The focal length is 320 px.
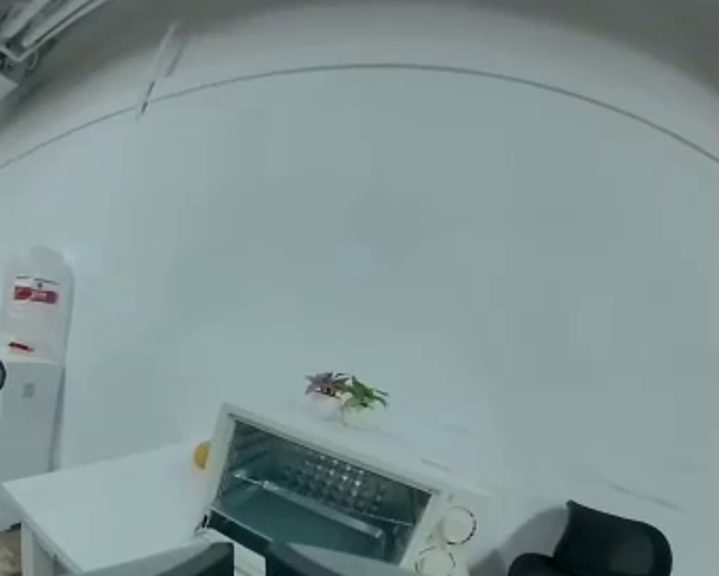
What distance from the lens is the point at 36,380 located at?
0.825 m

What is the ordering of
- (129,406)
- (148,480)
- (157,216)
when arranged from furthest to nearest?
1. (157,216)
2. (129,406)
3. (148,480)

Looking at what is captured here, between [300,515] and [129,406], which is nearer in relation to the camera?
[300,515]

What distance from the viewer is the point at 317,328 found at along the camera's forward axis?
0.887 metres

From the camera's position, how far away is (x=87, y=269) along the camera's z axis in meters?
1.092

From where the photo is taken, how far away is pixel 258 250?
98.3 centimetres

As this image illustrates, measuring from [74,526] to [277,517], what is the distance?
1.209 ft

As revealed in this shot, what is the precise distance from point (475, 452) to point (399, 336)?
1.138 feet

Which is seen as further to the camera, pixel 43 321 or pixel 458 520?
pixel 43 321

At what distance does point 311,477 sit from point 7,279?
1477 millimetres

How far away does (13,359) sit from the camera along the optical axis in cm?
73.4

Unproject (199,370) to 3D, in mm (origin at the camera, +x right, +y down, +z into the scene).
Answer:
(-493, 245, 890)

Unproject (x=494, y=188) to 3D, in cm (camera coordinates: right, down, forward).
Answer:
(37.8, -27.9, 95.0)

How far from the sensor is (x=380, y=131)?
3.423ft

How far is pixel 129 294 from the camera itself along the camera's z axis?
1.016 m

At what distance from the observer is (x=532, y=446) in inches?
29.37

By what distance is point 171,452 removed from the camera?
27.29 inches

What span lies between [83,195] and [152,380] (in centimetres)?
109.5

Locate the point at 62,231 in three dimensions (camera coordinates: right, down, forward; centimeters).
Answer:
(-143.0, -40.5, 119.6)

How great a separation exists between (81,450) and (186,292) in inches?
33.45

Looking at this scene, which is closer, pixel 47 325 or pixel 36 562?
pixel 36 562

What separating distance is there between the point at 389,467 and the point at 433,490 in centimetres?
6.9

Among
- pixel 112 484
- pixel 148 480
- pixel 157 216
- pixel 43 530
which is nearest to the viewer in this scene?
pixel 43 530
